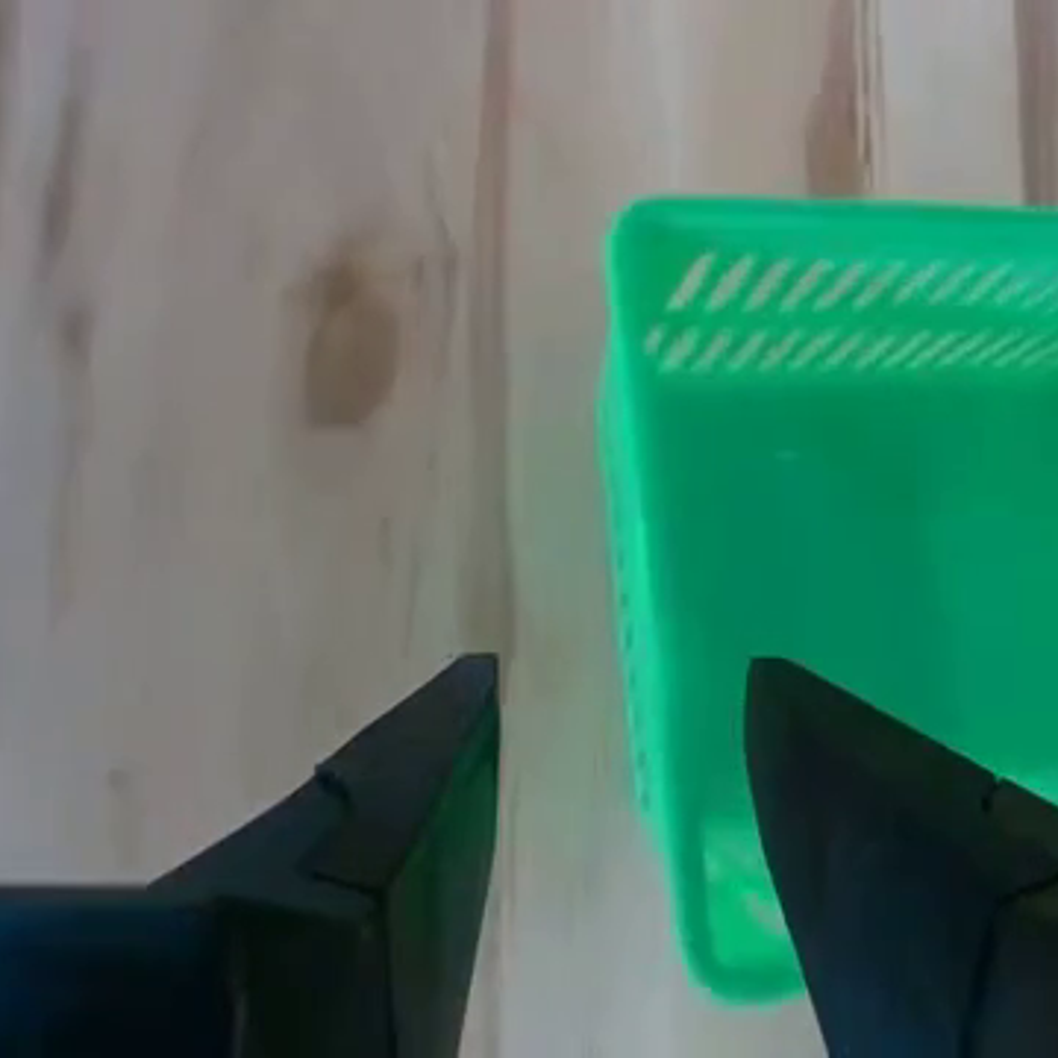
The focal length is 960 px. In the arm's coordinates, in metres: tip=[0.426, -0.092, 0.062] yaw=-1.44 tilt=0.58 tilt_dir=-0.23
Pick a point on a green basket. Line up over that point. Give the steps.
Green basket: at (1027, 474)
Going straight down, the gripper lands at: (518, 709)
Gap right in the image ≈ 0.115 m
Gap up in the image ≈ 0.052 m
Image right, in the arm's axes = (cos(yaw), sin(yaw)) = (cos(-1.44), sin(-1.44)) = (0.130, -0.991)
Image up, in the arm's axes = (-sin(yaw), cos(yaw)) = (0.991, 0.130)
Move = gap right · image right + gap up · image up = 0.115 · (0.130, -0.991) + 0.052 · (0.991, 0.130) = (0.066, -0.107) m
Target = tip + move = (0.426, -0.092) + (0.066, -0.107) = (0.492, -0.199) m
Distance to move = √(0.066² + (-0.107)²) = 0.126 m
Lined up to begin with (within 0.02 m)? 0.126 ≥ 0.02, so no
